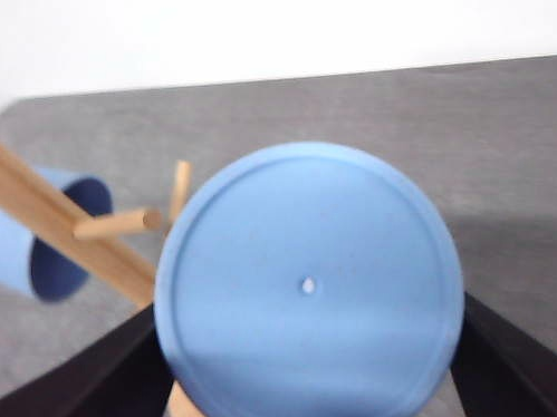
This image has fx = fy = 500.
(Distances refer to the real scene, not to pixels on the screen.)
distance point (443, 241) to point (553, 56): 50.5cm
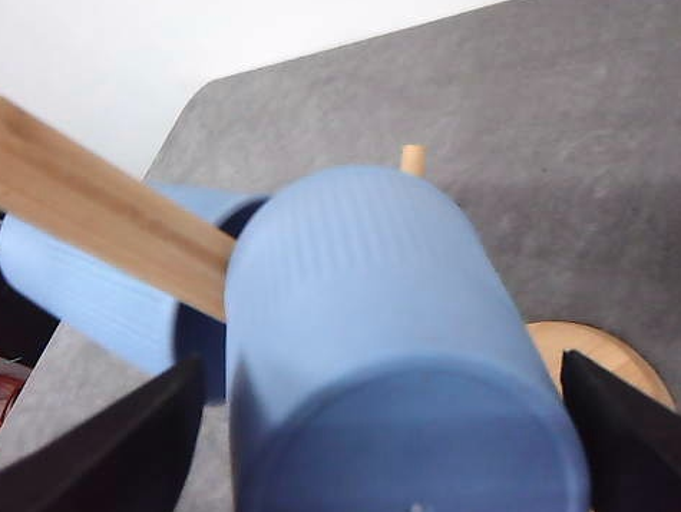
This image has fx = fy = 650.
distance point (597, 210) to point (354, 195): 30.4cm
